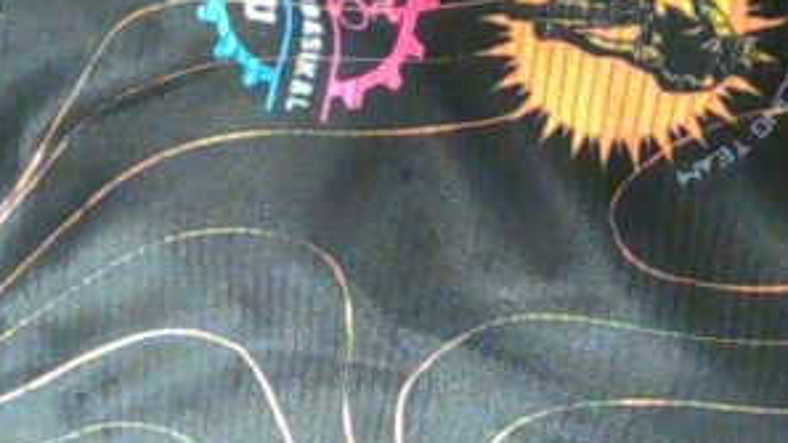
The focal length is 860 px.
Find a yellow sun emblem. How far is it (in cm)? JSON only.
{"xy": [630, 17], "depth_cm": 13.2}
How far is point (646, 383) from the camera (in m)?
0.14
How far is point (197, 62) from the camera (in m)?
0.15
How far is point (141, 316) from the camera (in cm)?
14.9
